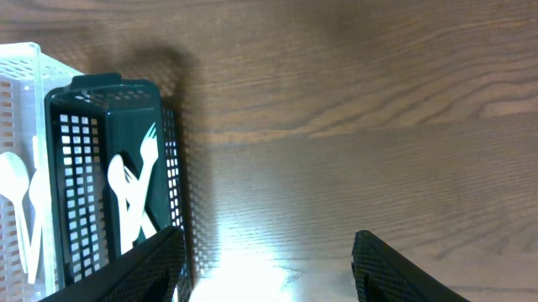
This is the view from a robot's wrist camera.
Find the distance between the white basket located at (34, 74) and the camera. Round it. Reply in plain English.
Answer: About 29 cm.
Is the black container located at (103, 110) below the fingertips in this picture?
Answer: No.
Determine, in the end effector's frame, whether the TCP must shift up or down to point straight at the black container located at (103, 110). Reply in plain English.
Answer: For pointing at the black container located at (103, 110), the required vertical shift in the tool frame is down.
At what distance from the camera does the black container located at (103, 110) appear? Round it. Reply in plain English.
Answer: The camera is 36 cm from the black container located at (103, 110).
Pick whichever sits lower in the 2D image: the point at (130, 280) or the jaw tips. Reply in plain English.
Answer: The point at (130, 280) is lower in the 2D image.
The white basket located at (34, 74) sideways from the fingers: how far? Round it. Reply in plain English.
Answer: Estimate: 25 cm left.
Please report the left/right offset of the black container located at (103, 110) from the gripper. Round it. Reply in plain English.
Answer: Something like 22 cm left.
